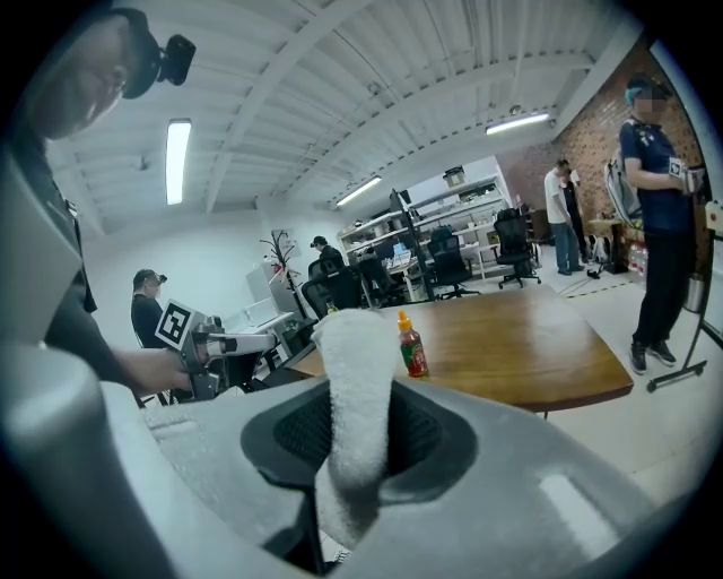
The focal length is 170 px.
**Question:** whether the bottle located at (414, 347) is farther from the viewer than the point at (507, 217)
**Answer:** no

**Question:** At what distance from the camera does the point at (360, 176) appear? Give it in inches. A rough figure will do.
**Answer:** 135 inches

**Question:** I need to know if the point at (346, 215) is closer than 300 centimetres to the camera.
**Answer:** no

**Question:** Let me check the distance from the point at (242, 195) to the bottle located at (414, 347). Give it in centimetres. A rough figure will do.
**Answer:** 355 centimetres

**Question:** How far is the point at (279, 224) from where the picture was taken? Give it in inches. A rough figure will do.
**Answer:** 119 inches

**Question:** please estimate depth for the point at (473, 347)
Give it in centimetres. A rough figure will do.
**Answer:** 41 centimetres

